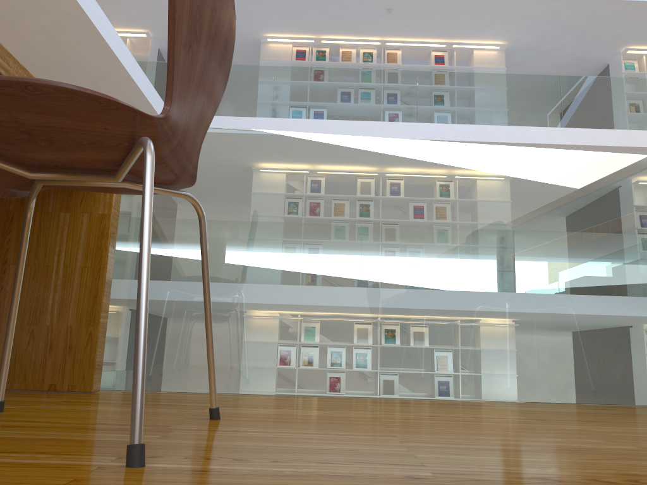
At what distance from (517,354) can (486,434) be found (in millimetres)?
822

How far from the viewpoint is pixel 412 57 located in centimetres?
869

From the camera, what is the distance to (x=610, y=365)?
5.33ft

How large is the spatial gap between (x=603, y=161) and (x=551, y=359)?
2.11ft

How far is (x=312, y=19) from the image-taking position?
788 cm

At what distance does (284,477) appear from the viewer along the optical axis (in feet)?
1.64

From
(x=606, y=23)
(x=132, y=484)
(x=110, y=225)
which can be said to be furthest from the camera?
(x=606, y=23)

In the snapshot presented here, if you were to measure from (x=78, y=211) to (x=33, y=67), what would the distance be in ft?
16.4

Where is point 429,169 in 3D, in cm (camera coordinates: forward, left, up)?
(170, -32, 22)

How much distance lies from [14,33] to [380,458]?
573 centimetres

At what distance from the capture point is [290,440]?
2.37ft

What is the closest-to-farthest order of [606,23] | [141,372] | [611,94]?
[141,372]
[611,94]
[606,23]

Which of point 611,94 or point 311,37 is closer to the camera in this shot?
point 611,94

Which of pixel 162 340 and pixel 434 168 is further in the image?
pixel 434 168

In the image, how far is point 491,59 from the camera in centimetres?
839

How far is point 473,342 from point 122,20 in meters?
8.05

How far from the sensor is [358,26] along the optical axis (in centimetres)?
802

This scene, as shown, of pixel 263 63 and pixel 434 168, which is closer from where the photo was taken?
pixel 434 168

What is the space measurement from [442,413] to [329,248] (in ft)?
2.02

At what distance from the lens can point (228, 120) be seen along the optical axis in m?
6.88

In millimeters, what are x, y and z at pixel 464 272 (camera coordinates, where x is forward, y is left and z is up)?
(1641, -414, -88)

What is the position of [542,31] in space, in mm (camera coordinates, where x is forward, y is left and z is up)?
(7994, -3124, 3006)

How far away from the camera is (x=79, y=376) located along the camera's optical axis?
1.38 metres
